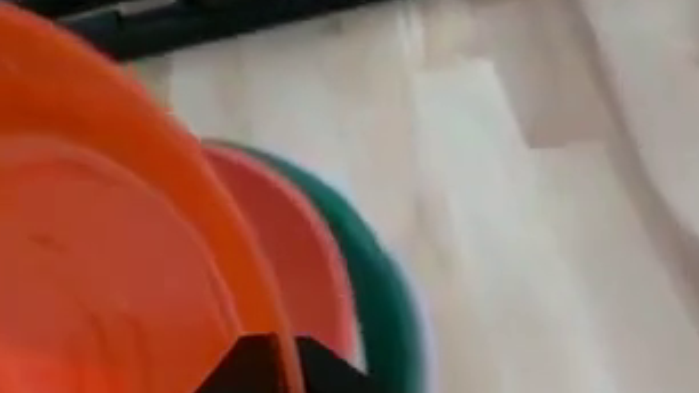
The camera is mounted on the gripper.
**Question:** Camera-to-point x=190, y=113 range?
**Answer:** 42.0cm.

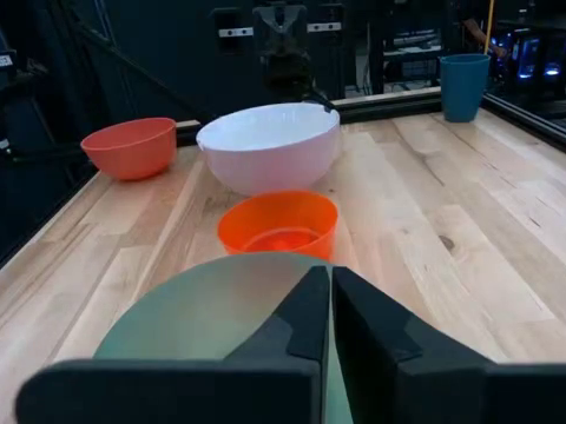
**Question:** Camera-to-point x=414, y=19 range?
**Answer:** 251.3cm.

